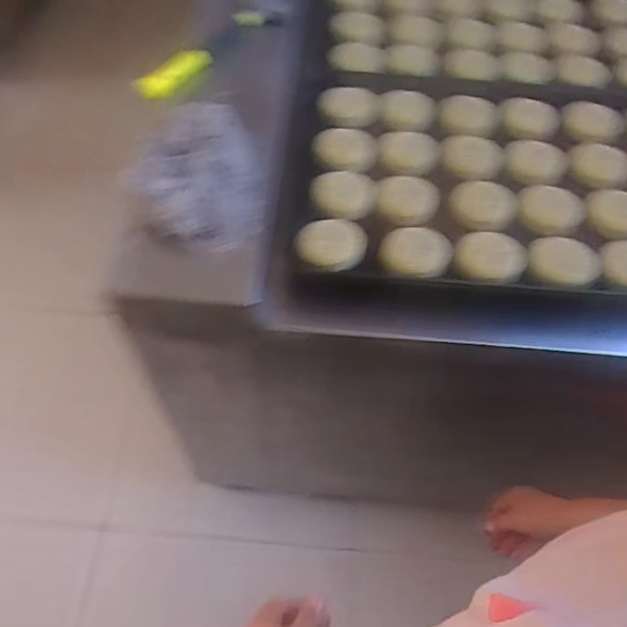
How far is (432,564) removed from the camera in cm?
130.9

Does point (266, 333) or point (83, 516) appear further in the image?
point (83, 516)

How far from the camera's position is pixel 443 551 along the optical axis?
4.317ft

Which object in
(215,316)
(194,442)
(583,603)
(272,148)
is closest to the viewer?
(583,603)

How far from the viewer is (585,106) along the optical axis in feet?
2.794

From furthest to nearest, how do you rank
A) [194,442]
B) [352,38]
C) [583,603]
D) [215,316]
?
[194,442] > [352,38] > [215,316] > [583,603]

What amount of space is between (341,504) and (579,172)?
0.929 metres

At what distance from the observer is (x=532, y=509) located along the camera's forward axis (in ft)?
2.169

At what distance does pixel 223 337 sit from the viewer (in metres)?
0.687

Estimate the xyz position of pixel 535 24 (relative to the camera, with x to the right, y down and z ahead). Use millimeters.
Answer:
(405, -527, 1007)

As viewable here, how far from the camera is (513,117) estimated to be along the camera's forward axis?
854 mm

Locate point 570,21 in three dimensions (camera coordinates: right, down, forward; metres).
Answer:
(0.480, -0.546, 1.034)

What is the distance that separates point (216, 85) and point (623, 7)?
2.678 ft

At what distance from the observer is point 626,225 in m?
0.730

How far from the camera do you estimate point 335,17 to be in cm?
97.2

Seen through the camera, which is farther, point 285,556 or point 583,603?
point 285,556

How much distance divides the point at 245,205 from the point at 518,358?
1.269 ft

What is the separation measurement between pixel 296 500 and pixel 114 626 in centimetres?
53.3

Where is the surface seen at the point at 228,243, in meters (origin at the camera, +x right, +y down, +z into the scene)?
(-0.104, -0.085, 0.665)

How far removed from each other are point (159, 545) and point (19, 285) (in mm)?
1089

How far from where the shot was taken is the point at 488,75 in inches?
35.76

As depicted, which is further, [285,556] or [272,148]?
[285,556]

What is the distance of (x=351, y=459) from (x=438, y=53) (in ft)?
2.423
